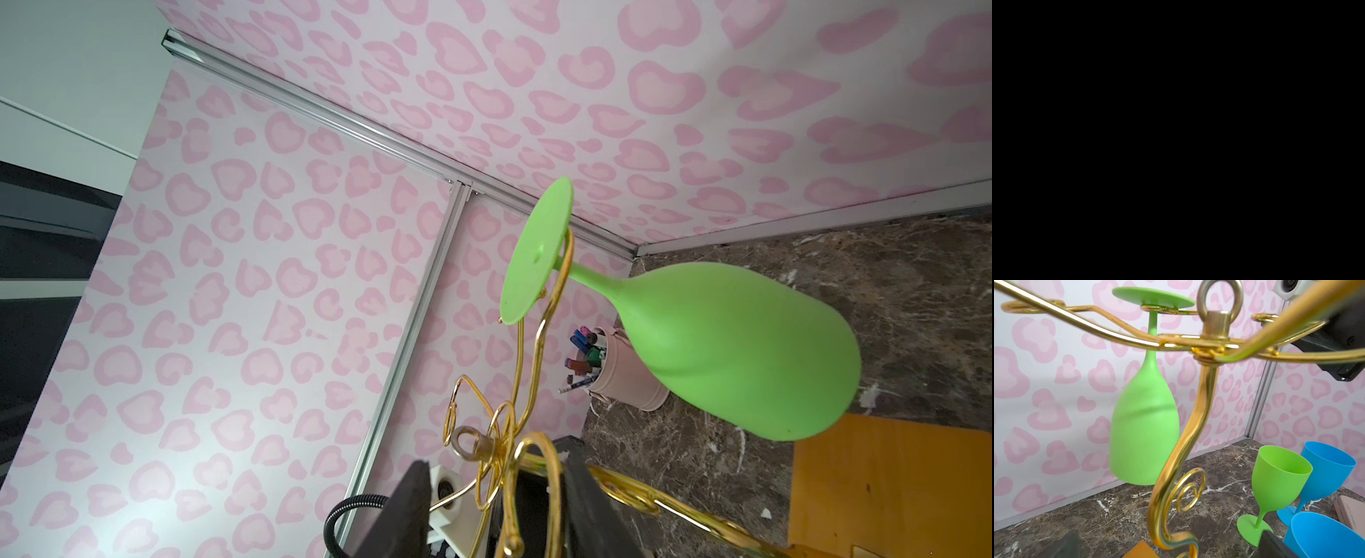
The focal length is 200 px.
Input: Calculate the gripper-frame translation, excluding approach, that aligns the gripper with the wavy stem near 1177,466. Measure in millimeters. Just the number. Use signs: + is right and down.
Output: (+5, -21)
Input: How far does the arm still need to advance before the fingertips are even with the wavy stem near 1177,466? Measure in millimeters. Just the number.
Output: 26
